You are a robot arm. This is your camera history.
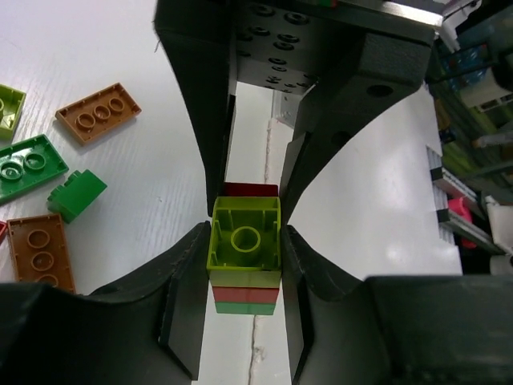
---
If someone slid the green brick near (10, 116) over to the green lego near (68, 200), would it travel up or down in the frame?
down
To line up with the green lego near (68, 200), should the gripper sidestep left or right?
left
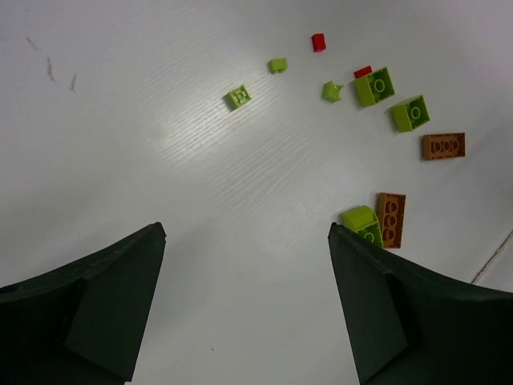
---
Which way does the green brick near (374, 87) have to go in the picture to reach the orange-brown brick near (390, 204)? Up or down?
down
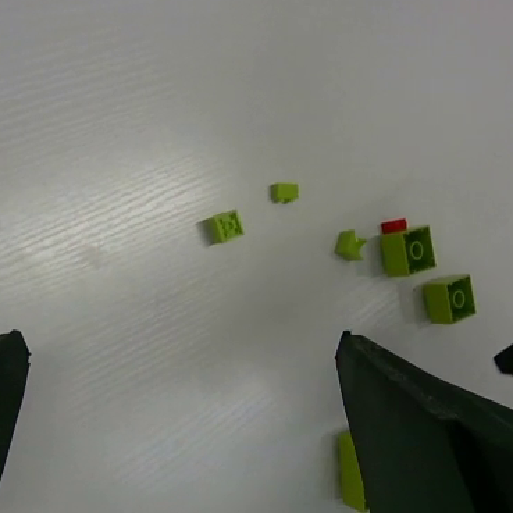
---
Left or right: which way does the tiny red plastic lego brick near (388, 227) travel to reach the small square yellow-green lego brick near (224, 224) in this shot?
left
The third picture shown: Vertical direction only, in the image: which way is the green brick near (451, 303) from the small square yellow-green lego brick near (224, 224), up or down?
down
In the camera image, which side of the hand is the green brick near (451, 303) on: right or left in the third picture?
right
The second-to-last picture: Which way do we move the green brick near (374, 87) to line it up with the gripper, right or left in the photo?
left
